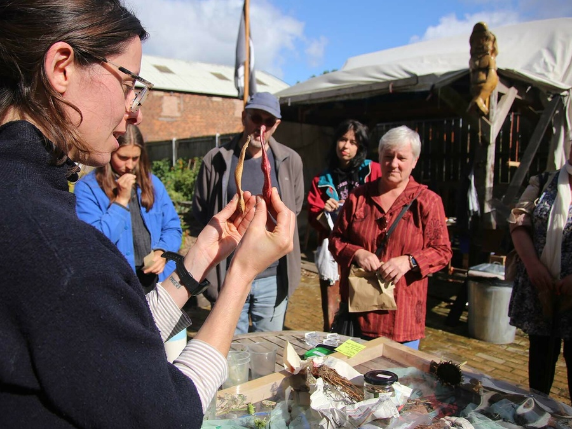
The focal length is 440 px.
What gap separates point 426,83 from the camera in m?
5.79

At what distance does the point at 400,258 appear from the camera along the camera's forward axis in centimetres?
258

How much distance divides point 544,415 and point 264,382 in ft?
3.17

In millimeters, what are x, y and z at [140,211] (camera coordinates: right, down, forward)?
(-1035, -22, 3056)

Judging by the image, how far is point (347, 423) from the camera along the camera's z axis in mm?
1336

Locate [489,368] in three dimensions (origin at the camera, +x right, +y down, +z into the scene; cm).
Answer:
(179, 135, 391)

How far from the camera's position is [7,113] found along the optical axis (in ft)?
2.85

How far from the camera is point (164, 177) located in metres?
12.8

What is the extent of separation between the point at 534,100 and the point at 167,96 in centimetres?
1758

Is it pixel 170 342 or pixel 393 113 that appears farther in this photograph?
pixel 393 113

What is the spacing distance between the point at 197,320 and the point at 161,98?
57.5 ft

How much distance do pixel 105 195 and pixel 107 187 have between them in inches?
2.6

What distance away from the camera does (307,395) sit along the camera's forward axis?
1568mm

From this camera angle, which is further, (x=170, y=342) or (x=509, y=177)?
(x=509, y=177)

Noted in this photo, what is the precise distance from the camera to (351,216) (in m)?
2.91

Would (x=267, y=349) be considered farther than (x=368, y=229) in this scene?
No

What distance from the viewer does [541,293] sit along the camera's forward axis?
104 inches

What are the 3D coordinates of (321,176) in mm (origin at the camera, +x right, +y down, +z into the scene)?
(324, -353, 4062)

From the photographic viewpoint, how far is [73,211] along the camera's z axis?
84cm

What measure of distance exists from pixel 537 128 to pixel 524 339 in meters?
2.65

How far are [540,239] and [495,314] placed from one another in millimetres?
1998

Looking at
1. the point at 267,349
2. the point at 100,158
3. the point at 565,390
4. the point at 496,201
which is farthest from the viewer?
the point at 496,201

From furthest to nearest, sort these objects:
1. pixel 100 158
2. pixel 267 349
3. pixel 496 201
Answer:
pixel 496 201
pixel 267 349
pixel 100 158
